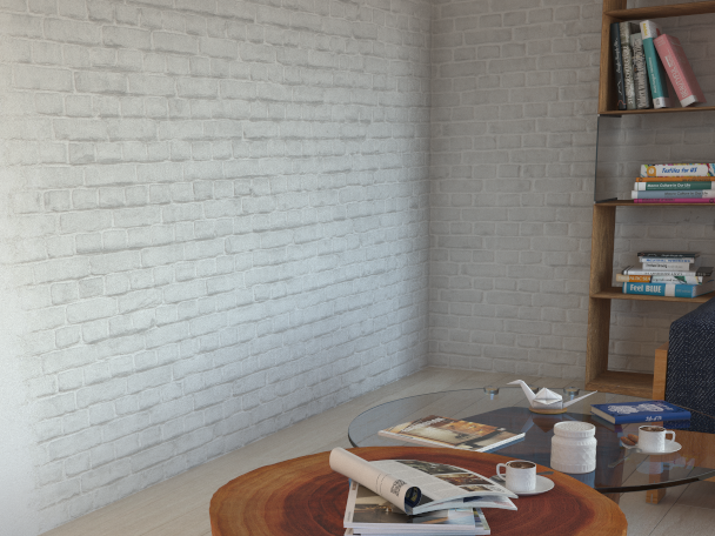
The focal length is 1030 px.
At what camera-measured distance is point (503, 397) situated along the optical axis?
10.9ft

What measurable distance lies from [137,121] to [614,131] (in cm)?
247

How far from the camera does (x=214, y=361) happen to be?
405cm

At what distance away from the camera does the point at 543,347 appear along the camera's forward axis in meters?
5.53

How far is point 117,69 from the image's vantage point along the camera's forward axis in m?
3.52

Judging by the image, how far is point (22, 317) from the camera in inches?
124

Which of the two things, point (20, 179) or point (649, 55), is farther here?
point (649, 55)

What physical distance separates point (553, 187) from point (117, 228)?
2.64m

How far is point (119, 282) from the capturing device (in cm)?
355

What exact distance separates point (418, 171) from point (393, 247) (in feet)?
1.55

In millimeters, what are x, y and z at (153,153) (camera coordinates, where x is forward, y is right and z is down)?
(3696, -728, -405)

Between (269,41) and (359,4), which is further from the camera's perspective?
(359,4)

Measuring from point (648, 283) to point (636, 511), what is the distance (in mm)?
1694

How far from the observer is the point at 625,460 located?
263 centimetres

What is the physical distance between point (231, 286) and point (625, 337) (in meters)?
2.22

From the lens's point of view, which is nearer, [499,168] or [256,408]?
[256,408]

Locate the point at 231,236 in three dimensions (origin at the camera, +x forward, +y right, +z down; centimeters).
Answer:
(413, -51, -12)

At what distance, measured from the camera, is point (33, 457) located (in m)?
3.19

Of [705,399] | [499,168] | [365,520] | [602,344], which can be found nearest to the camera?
[365,520]

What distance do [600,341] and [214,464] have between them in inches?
84.4

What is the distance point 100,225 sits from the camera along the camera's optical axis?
11.4 feet

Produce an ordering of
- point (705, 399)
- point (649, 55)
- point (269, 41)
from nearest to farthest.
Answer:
point (705, 399) < point (269, 41) < point (649, 55)

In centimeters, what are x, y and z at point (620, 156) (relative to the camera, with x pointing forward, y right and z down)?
(526, 127, -52)
